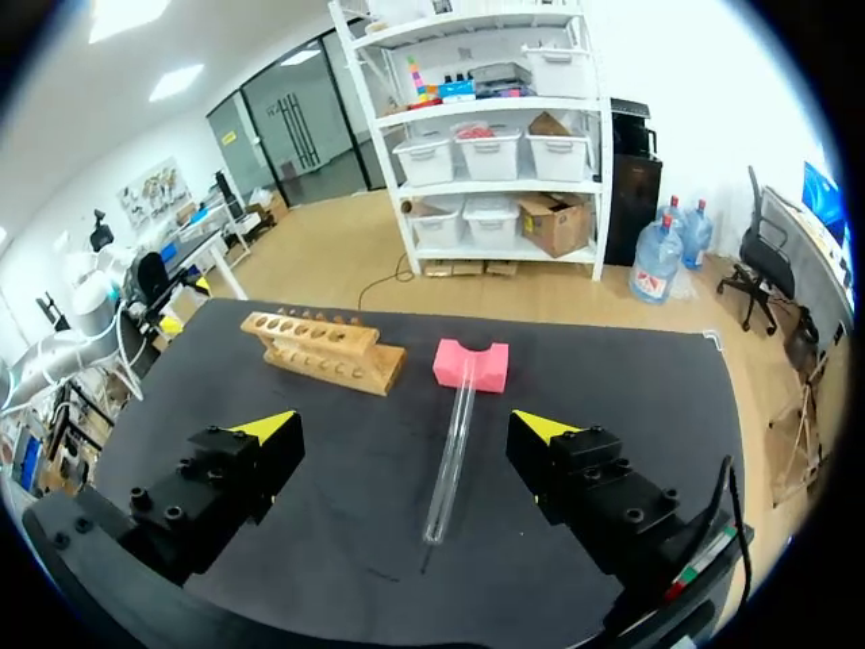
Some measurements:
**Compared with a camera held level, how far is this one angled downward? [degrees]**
44

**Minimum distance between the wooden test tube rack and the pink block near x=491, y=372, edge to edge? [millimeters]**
55

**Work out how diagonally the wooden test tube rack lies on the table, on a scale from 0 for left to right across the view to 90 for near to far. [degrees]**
17

